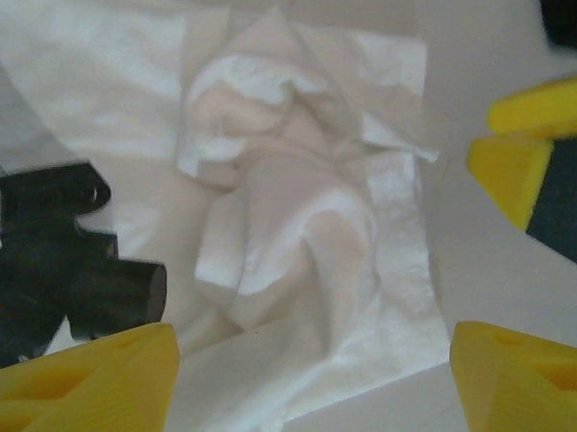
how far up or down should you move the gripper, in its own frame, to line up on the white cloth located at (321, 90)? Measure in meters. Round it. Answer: up by 0.04 m
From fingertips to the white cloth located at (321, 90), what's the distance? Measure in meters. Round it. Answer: 0.15 m
